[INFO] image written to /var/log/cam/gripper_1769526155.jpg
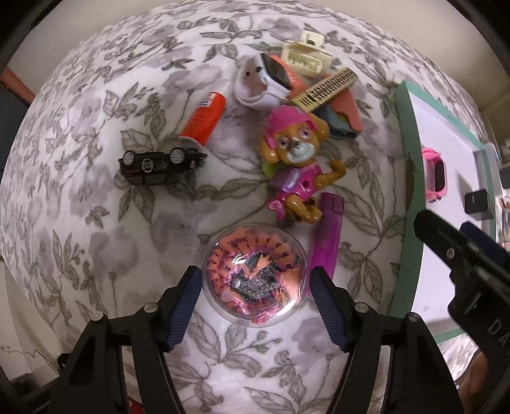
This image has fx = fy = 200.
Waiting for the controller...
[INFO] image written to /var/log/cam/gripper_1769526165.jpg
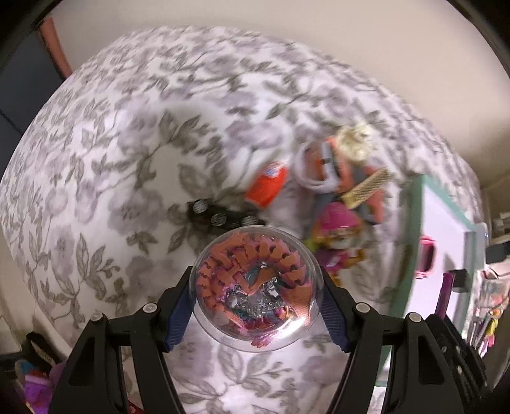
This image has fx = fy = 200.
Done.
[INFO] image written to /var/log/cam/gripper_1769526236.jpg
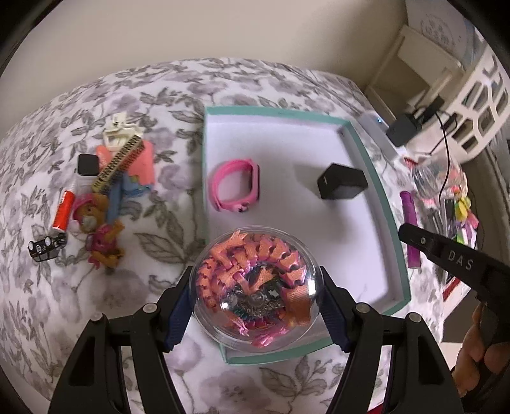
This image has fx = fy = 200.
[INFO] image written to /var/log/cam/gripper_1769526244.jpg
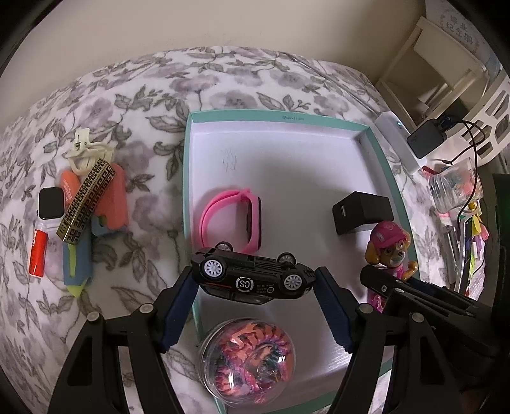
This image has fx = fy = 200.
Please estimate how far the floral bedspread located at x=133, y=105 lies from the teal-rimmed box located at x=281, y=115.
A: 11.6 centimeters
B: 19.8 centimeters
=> B
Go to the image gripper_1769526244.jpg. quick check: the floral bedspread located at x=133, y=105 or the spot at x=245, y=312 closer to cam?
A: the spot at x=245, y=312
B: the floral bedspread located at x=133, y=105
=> A
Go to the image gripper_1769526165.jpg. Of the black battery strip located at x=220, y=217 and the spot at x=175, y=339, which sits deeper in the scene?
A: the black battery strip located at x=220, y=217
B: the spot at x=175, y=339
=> A
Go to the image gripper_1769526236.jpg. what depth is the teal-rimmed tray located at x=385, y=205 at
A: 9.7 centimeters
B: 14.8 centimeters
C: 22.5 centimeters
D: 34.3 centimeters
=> C
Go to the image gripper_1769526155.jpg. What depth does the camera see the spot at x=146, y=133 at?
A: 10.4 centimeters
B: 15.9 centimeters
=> B
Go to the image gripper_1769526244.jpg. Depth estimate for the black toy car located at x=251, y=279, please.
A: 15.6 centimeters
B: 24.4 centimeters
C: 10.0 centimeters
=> C
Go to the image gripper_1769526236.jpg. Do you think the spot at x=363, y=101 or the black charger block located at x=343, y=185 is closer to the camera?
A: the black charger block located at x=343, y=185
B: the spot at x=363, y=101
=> A
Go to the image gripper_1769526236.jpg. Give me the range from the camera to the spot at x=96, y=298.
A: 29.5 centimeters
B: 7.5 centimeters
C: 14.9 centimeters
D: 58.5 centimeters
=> C
